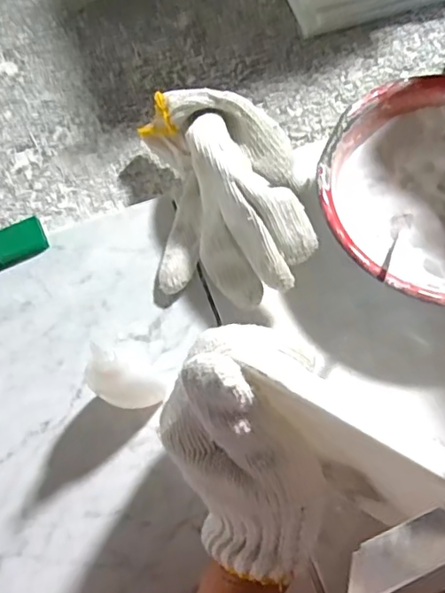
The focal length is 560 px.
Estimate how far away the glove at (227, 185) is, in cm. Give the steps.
Opposite edges: (232, 92), (234, 304)
Actual size: about 14.3 cm
Size in the image = sqrt((234 - 232)^2 + (304 - 92)^2) = 212 px
Distance from the camera = focal length * actual size / size in the image = 560 * 14.3 / 212 = 37.8 cm
